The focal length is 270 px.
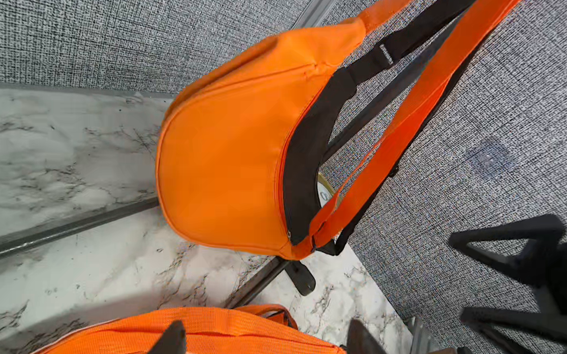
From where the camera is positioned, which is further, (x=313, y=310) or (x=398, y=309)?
(x=398, y=309)

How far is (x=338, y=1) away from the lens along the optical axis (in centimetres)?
66.7

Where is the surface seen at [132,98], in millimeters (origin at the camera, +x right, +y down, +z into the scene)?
(-276, -134, 472)

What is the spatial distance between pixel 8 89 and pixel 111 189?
18.1 cm

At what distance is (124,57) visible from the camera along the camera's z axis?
1.482 ft

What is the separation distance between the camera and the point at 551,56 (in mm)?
513

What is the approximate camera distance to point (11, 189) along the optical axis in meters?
0.274

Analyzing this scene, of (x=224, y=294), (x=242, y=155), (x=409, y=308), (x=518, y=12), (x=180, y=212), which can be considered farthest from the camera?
(x=409, y=308)

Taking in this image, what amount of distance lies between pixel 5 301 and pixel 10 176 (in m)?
0.131

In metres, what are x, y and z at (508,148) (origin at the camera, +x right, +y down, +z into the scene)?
(0.435, -0.053, 0.563)

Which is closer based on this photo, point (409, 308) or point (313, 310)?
point (313, 310)

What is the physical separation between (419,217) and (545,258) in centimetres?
44.4

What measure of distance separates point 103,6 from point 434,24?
0.430 metres

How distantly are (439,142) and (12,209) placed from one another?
0.727 metres

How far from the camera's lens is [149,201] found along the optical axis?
14.69 inches

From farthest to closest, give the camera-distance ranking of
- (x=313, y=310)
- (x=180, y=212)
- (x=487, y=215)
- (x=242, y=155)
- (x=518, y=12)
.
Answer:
(x=487, y=215), (x=518, y=12), (x=313, y=310), (x=180, y=212), (x=242, y=155)

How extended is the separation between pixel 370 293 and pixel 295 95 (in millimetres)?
543

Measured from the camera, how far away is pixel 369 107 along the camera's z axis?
0.385 metres

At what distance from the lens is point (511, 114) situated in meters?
0.553

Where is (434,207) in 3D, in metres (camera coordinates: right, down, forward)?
(0.342, 0.065, 0.649)

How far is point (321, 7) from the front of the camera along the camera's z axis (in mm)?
670

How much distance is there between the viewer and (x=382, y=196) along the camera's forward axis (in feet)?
2.301

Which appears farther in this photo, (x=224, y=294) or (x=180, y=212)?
(x=224, y=294)
